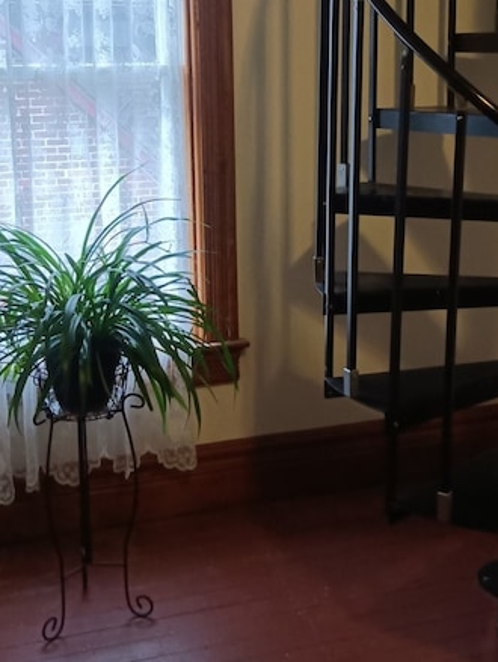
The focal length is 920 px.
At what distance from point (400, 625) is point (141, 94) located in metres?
1.55

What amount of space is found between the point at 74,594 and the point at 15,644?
0.74 feet

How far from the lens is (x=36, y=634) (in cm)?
234

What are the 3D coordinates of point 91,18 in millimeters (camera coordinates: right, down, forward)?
(-427, -845, 2441)

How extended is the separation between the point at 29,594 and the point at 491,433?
1560 mm

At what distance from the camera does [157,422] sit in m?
2.68

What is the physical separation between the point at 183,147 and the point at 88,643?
133cm

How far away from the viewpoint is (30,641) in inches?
91.2

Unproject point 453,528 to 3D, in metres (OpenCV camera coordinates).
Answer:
(0.60, 0.58, 2.75)

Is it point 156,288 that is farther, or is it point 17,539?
point 17,539

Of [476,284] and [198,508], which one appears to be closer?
[476,284]

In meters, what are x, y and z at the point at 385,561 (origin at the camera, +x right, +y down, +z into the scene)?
(0.38, 0.63, 2.60)

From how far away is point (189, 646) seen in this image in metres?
2.27

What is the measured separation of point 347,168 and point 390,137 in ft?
1.37

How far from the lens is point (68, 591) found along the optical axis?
2.51 m

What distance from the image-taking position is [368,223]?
283 centimetres

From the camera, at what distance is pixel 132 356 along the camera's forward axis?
7.17 feet

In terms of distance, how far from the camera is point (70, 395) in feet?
7.15

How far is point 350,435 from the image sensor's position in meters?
2.99

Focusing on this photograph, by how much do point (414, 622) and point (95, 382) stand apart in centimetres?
98
